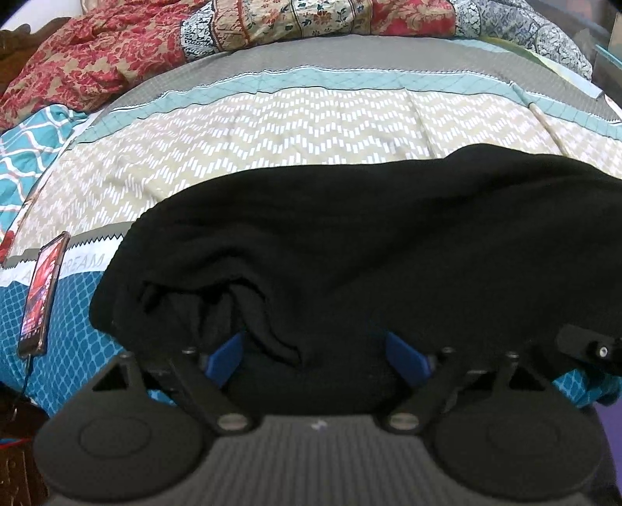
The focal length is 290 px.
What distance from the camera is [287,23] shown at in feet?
1.452

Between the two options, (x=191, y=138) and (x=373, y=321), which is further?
(x=191, y=138)

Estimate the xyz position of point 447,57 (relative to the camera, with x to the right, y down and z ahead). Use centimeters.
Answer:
(25.0, -40.5, 41.1)

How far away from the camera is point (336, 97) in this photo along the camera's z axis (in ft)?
1.114

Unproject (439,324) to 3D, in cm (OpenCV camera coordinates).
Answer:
(7.3, 3.5, 16.0)

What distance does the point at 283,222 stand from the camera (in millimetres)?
186

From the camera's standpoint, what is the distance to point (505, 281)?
0.550ft

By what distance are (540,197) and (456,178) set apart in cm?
8.9

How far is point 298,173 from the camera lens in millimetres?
199

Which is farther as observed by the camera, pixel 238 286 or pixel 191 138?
pixel 191 138

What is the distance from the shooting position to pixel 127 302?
133mm

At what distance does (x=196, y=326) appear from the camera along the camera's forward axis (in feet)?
0.451

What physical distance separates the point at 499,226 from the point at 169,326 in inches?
9.02

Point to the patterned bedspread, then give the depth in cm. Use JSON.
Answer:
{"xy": [272, 129], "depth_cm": 30.1}

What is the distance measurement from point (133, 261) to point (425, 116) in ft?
1.102

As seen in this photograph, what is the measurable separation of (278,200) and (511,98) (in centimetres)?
41.5

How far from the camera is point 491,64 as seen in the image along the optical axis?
40.1 cm

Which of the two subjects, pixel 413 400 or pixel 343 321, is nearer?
pixel 413 400

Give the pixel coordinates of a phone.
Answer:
(41, 296)
